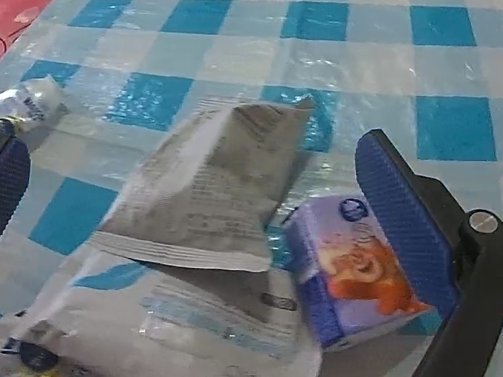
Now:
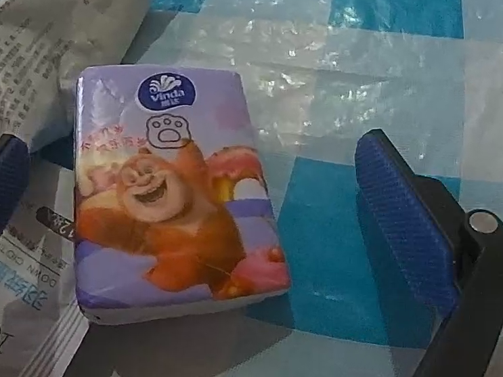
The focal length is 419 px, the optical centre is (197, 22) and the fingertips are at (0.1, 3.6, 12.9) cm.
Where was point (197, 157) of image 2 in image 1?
[380, 245]
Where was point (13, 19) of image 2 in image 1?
[219, 162]
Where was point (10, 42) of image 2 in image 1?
[223, 180]
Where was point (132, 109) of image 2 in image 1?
[340, 222]
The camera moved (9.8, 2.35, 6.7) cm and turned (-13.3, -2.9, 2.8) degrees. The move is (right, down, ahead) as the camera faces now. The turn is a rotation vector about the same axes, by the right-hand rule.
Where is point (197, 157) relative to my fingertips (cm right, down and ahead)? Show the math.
Match in image 1: (380, 245)
Lens distortion: too large to triangulate
Depth ≈ 10.9 cm
Right of the camera ≈ 0.0 cm
Down from the camera ≈ 3.7 cm
From the fingertips = (right, down, depth) - fingertips = (0.0, 3.7, 10.9) - (0.1, 3.6, 12.9) = (-0.1, 0.1, -2.0) cm
Between the fingers? yes
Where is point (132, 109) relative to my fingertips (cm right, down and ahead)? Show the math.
Match in image 1: (340, 222)
Lens distortion: too large to triangulate
Depth ≈ 11.7 cm
Right of the camera = (x - centre x) × depth / focal length = (132 - 197) × 11.7 / 419 = -1.8 cm
Down from the camera = (y - centre y) × depth / focal length = (109 - 22) × 11.7 / 419 = 2.4 cm
From the fingertips = (right, down, depth) - fingertips = (-1.8, 2.4, 11.7) - (0.1, 3.6, 12.9) = (-1.9, -1.2, -1.2) cm
Between the fingers? maybe
